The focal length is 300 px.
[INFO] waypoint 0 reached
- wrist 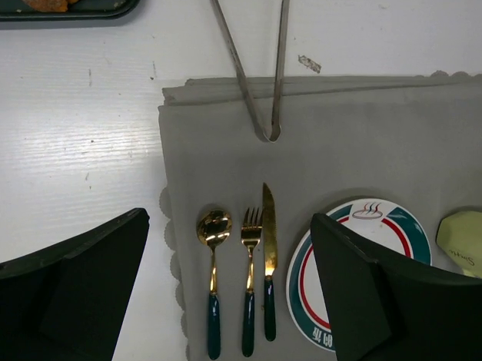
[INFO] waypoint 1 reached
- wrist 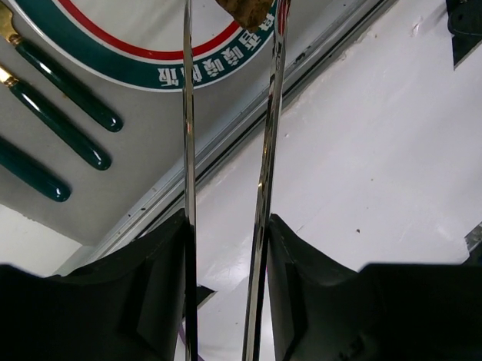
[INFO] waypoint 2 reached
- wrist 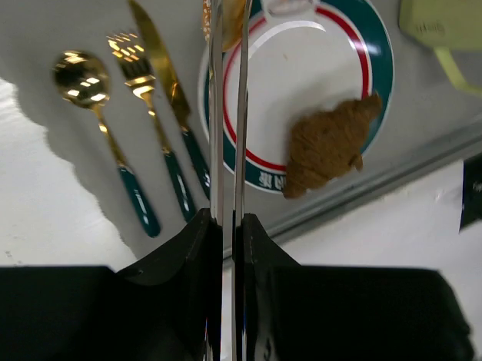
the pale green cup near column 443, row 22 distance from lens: 257 mm
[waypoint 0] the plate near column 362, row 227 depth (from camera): 377 mm
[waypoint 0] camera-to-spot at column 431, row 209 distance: 403 mm
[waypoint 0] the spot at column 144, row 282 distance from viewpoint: 337 mm
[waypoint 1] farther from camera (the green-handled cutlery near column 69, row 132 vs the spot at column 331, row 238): The spot at column 331, row 238
